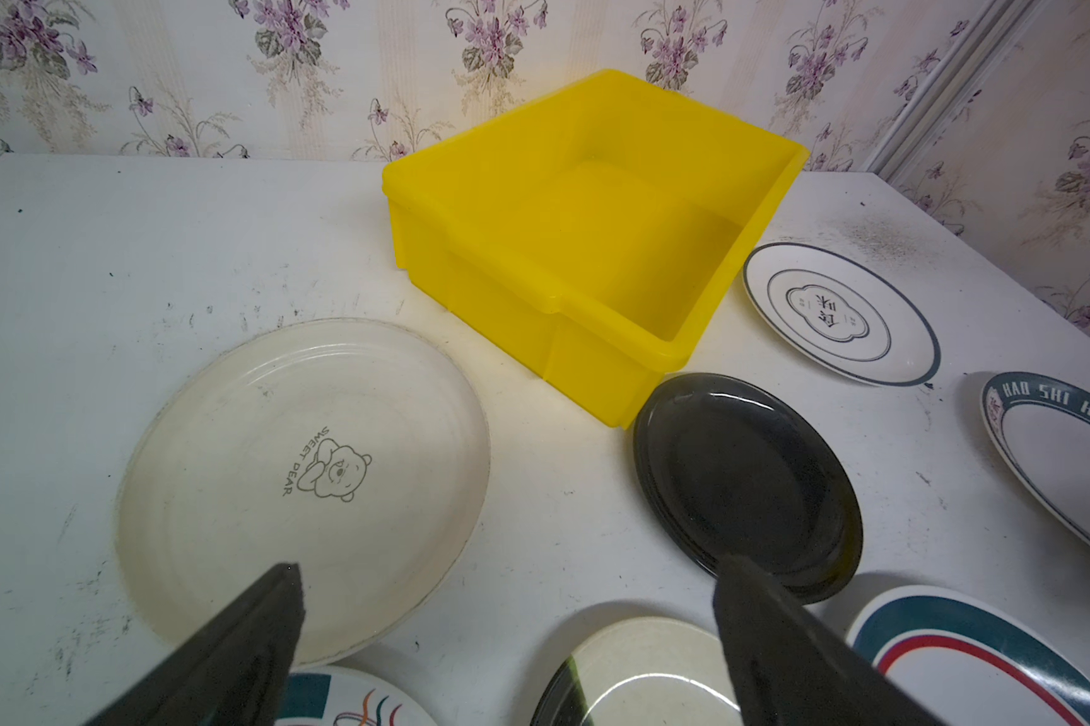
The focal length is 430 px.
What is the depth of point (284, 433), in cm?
27.8
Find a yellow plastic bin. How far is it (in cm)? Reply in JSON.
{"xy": [580, 220], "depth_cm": 47.0}
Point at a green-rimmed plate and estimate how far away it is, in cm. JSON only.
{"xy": [959, 656], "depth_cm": 25.0}
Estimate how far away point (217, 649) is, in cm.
6.9
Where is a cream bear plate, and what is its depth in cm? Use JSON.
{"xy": [315, 456], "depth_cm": 27.1}
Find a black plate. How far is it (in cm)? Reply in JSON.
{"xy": [740, 475], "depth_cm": 30.2}
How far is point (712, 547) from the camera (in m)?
0.259
